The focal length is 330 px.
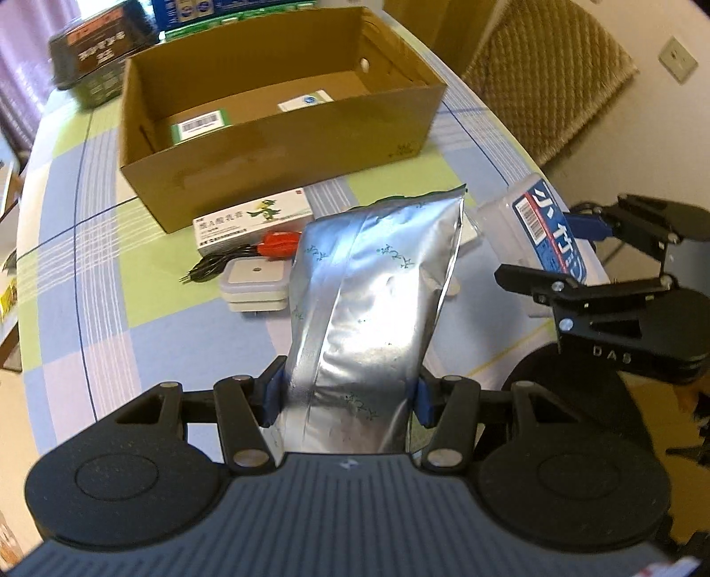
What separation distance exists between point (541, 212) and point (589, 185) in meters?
0.85

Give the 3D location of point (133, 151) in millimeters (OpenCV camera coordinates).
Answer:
(-208, -126, 252)

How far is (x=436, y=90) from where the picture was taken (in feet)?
0.97

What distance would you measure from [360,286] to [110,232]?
36.9cm

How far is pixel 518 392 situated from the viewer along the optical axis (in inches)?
3.31

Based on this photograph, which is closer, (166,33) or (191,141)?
(191,141)

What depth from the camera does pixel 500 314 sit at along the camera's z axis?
13.53 inches

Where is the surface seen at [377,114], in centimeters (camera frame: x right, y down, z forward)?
(2.9, -16.8, 30.2)

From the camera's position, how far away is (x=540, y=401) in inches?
3.18

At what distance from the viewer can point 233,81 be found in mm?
390

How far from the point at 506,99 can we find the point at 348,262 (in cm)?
99.0

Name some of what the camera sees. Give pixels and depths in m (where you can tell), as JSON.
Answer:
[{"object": "white square adapter", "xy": [255, 289], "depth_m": 0.276}, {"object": "floss box", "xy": [542, 227], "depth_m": 0.173}, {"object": "silver foil pouch", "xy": [373, 311], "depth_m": 0.119}, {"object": "white medicine box", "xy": [258, 224], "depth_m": 0.323}, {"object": "white carton", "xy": [306, 101]}, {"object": "red-and-black cable", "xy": [247, 251]}]

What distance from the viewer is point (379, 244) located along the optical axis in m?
0.12

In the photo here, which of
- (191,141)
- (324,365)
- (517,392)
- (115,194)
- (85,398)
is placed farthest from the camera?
(115,194)

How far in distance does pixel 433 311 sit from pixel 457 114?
0.46 m

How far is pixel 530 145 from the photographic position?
0.81 meters

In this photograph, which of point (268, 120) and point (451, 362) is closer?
point (268, 120)

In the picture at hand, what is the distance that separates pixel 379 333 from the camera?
4.62 inches
